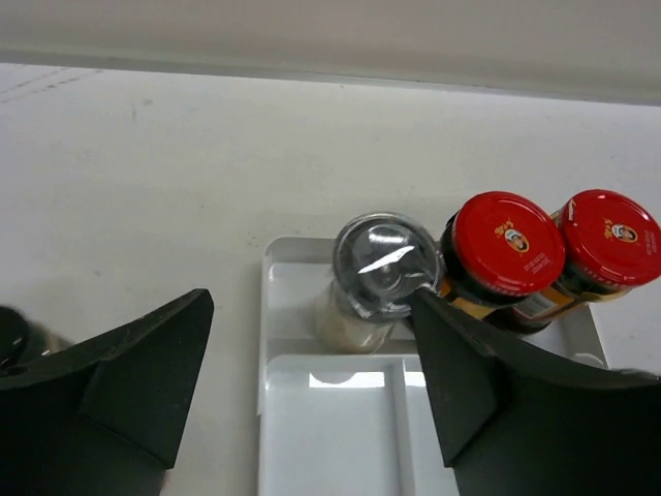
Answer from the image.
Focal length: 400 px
Operator: camera to the red lids at column 503, row 244 distance pls
Answer in mm. A rough figure will do. Format: JSON
Robot: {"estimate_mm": 230}
Operator: depth of the grey-lidded jar at column 383, row 265
Answer in mm. A rough figure will do. Format: JSON
Robot: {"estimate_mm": 219}
Operator: Which is more close to camera, the surface at column 176, row 49 or the surface at column 316, row 221? Format: JSON
Robot: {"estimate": "surface at column 316, row 221"}
Operator: As seen in the photo, which lies farther from the camera: the surface at column 205, row 106 or the surface at column 250, row 438? Format: JSON
Robot: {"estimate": "surface at column 205, row 106"}
Operator: Tell me how much more distant the surface at column 348, row 113 is than the surface at column 386, row 358. Answer in mm. A rough figure will do. Format: JSON
Robot: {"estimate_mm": 151}
